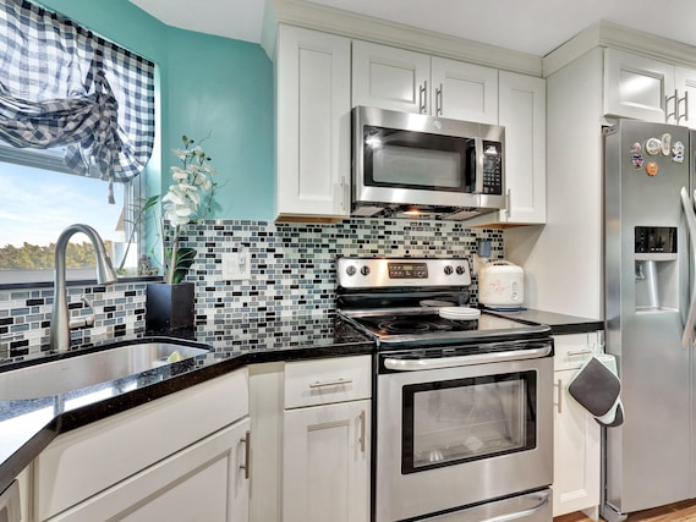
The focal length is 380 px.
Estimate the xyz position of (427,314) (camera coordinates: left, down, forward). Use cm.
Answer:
(-41, 27, 190)

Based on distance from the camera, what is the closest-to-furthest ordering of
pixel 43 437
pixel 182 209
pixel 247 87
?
1. pixel 43 437
2. pixel 182 209
3. pixel 247 87

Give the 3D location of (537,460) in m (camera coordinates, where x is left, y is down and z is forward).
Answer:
(-0.78, 0.82, 1.52)

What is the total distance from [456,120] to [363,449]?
1.46 m

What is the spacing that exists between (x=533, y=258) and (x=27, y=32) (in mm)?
2398

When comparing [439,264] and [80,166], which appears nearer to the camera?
[80,166]

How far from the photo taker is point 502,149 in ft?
5.86

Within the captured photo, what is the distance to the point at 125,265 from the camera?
1692 millimetres

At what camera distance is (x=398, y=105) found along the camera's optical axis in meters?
1.74

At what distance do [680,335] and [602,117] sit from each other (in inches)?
41.9

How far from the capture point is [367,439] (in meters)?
1.35

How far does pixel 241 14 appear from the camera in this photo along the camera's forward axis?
5.57 ft

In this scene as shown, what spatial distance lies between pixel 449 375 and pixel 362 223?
37.3 inches

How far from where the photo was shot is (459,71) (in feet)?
6.01

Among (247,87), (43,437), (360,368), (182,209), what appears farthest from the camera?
(247,87)

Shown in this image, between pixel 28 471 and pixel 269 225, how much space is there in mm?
1346

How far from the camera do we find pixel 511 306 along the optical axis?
200cm

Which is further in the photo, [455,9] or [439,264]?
[439,264]

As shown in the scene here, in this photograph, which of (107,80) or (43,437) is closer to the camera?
(43,437)

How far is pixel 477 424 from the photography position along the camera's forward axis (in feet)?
4.82

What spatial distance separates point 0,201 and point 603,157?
7.82ft

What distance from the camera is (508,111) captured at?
192cm

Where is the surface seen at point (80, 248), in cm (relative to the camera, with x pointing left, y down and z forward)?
(105, -5, 153)
